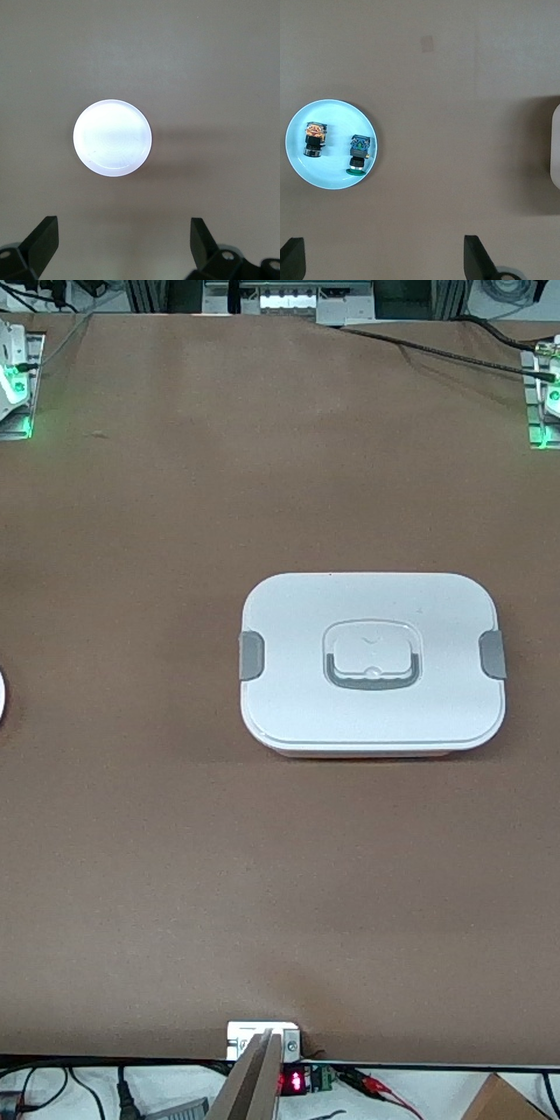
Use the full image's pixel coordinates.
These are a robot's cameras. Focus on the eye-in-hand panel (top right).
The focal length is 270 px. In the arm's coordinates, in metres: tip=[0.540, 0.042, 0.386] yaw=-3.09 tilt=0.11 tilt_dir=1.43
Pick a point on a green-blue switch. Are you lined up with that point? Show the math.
Green-blue switch: pixel (360, 154)
Spot straight below the gripper: (402, 132)
Error right in the image ~ -0.081 m
Error up in the image ~ -0.038 m
Image right, in the arm's axes = (cos(yaw), sin(yaw)) = (cos(-3.09), sin(-3.09)) = (-0.999, -0.052)
Image up, in the arm's axes = (-sin(yaw), cos(yaw)) = (0.052, -0.999)
Move = error right * image right + error up * image up = -0.081 * (-0.999, -0.052) + (-0.038) * (0.052, -0.999) = (0.079, 0.042) m
New position = tip + move = (0.540, 0.042) + (0.079, 0.042) = (0.619, 0.084) m
Distance to move = sqrt(0.079**2 + 0.042**2) = 0.089 m
Lined up (within 0.02 m)? 0.089 >= 0.02, so no
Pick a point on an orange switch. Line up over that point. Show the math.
Orange switch: pixel (315, 140)
Spot straight below the gripper: (402, 132)
Error right in the image ~ -0.168 m
Error up in the image ~ -0.007 m
Image right, in the arm's axes = (cos(yaw), sin(yaw)) = (cos(-3.09), sin(-3.09)) = (-0.999, -0.052)
Image up, in the arm's axes = (-sin(yaw), cos(yaw)) = (0.052, -0.999)
Move = error right * image right + error up * image up = -0.168 * (-0.999, -0.052) + (-0.007) * (0.052, -0.999) = (0.167, 0.016) m
New position = tip + move = (0.540, 0.042) + (0.167, 0.016) = (0.707, 0.058) m
Distance to move = sqrt(0.167**2 + 0.016**2) = 0.168 m
Lined up before the move (within 0.02 m)? 0.168 >= 0.02, so no
